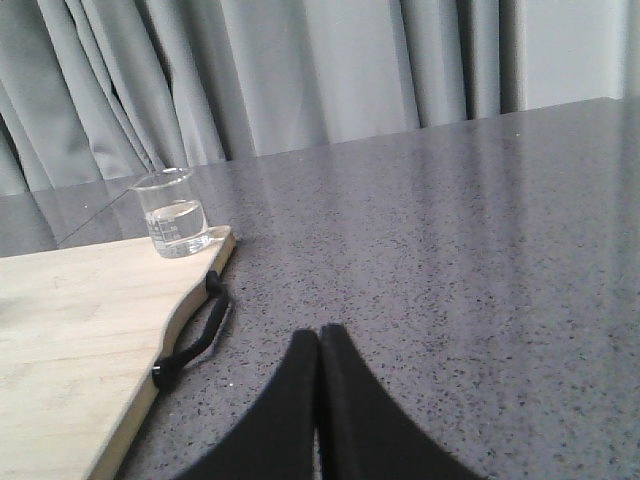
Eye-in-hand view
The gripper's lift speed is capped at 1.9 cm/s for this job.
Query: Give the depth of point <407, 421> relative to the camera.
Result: 7.6 centimeters.
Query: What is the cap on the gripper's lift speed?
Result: 1.9 cm/s
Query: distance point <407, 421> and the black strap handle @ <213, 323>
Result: 23.0 centimeters.
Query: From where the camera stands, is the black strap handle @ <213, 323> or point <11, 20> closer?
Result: The black strap handle @ <213, 323>.
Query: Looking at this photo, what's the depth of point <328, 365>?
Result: 9.4 centimeters.
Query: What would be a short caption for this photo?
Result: Clear cup on a wooden board
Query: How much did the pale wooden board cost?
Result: Can't tell from the photo
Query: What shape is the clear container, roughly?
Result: Roughly cylindrical
